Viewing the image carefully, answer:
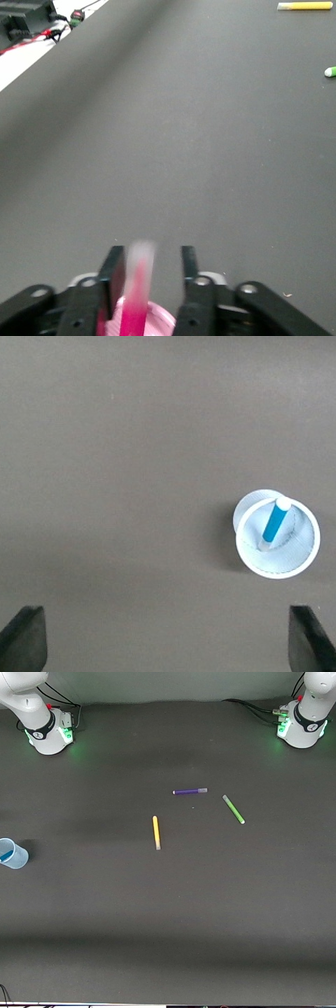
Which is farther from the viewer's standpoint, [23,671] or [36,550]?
[36,550]

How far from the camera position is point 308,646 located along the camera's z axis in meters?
0.123

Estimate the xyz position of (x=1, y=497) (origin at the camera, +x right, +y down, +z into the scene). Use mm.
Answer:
(-220, -9, 559)

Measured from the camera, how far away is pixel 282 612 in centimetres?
56.1

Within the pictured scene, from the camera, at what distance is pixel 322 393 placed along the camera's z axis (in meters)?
0.510

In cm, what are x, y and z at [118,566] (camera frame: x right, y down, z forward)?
(-6.5, 8.2, 56.4)

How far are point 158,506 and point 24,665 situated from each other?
0.412m

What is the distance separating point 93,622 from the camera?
22.82 inches

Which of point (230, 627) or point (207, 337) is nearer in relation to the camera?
point (207, 337)

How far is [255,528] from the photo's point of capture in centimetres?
53.7

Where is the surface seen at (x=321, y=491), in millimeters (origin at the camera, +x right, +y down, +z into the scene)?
(199, -15, 531)

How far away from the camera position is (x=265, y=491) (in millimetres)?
529

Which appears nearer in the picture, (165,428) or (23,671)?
(23,671)

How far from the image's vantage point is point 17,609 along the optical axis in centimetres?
58.4

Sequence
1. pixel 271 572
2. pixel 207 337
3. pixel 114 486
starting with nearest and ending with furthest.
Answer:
pixel 271 572 → pixel 207 337 → pixel 114 486

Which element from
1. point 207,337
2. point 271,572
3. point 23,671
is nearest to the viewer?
point 23,671

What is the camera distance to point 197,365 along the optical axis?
0.515 meters

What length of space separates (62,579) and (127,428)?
22.0 cm

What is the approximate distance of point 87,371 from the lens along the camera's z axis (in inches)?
20.64

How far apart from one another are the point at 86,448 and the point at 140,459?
2.86 inches

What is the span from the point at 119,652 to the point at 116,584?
9.6 centimetres

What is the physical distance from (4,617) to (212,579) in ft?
0.943

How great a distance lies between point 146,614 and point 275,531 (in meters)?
0.215
